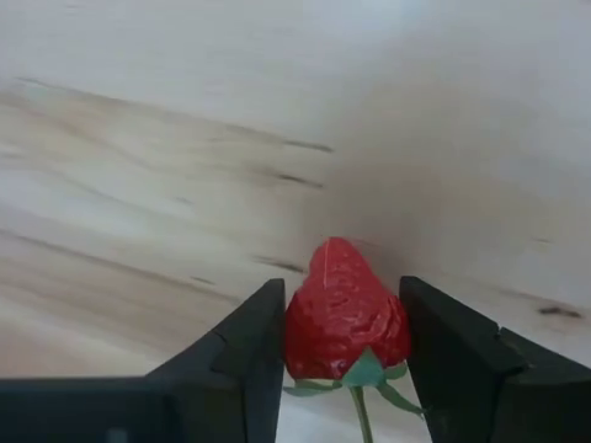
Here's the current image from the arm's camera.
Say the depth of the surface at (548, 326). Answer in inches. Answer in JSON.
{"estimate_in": 4.2}
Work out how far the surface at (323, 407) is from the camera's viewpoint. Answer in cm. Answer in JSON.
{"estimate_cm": 13.2}
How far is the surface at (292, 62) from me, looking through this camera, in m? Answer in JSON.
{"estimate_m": 0.103}
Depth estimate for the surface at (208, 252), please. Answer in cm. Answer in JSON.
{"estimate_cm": 12.6}
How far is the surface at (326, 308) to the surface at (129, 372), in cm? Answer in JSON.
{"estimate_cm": 9.8}
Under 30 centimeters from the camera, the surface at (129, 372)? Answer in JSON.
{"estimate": true}
